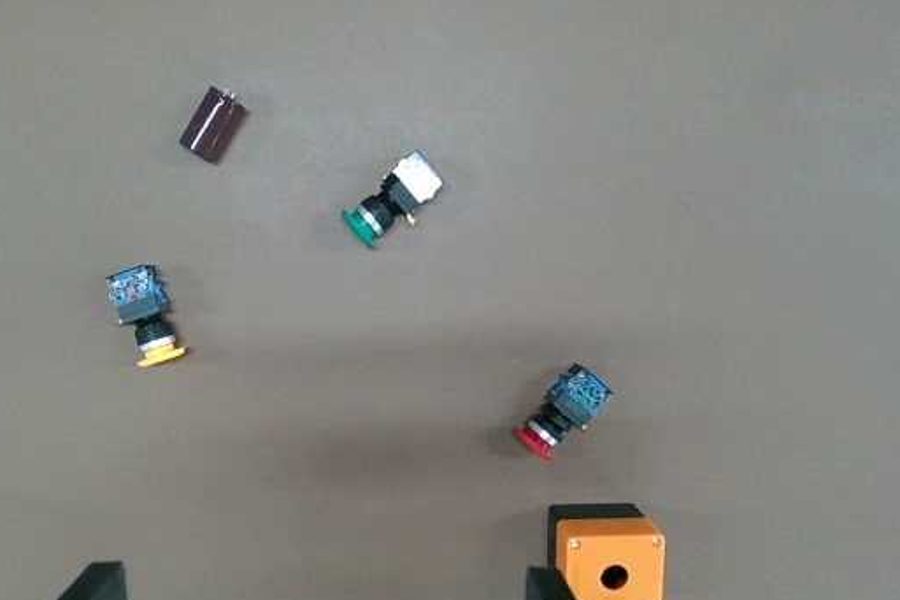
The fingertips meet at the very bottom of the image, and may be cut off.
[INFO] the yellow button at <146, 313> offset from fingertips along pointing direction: 38.0 cm
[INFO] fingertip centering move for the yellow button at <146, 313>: left by 16.7 cm, up by 3.3 cm
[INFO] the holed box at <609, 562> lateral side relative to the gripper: right
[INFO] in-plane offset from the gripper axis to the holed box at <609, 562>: right by 19.8 cm, down by 16.2 cm
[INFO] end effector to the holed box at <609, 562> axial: 35.1 cm
